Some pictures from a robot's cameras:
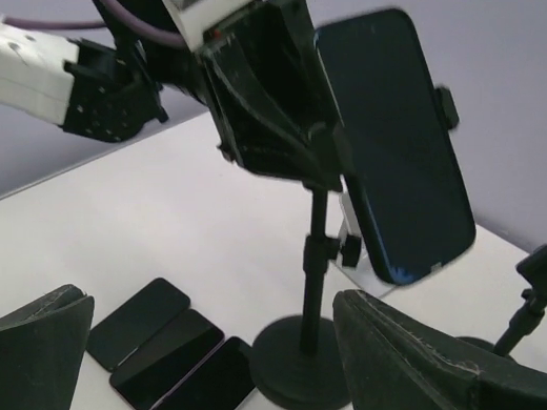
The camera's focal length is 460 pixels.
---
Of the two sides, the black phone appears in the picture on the right.
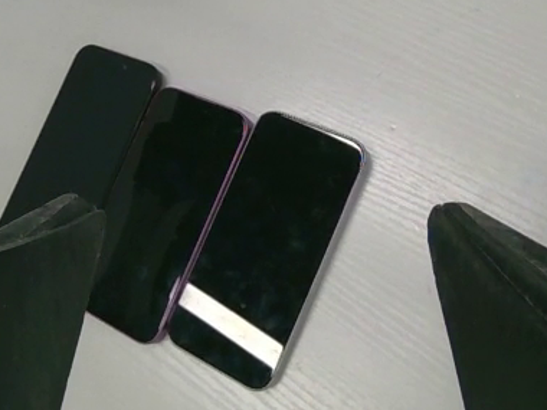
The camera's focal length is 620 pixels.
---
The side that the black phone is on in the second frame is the left.
